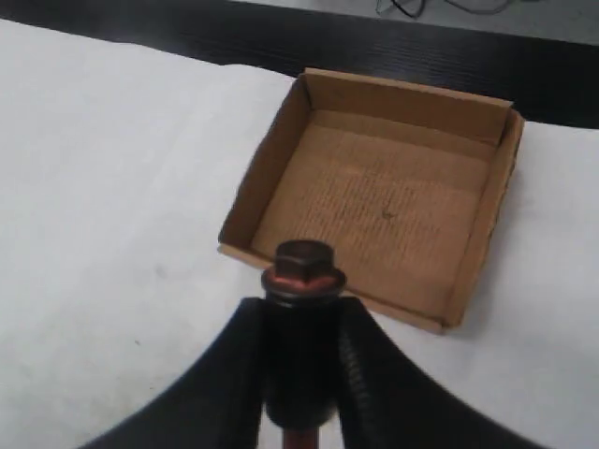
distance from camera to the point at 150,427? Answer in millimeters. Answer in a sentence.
From the viewpoint of this photo, the point at 150,427 is 64 millimetres away.
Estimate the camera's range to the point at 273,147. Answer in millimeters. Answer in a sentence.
The camera sees the point at 273,147 at a depth of 346 millimetres.
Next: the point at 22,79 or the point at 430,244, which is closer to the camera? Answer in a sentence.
When the point at 22,79 and the point at 430,244 are compared by distance to the camera, the closer is the point at 430,244.
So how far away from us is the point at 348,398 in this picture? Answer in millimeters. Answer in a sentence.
The point at 348,398 appears at a camera distance of 96 millimetres.
